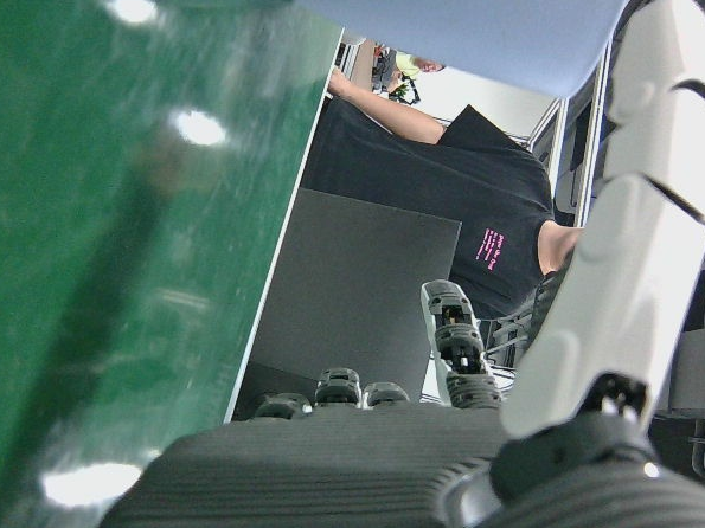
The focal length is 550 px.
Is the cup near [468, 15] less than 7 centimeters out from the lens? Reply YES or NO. NO
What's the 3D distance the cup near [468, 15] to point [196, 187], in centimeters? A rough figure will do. 9
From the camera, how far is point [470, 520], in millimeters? 75
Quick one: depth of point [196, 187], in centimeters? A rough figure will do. 15
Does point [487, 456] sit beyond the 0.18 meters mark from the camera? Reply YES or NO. NO
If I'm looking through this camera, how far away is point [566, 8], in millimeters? 142
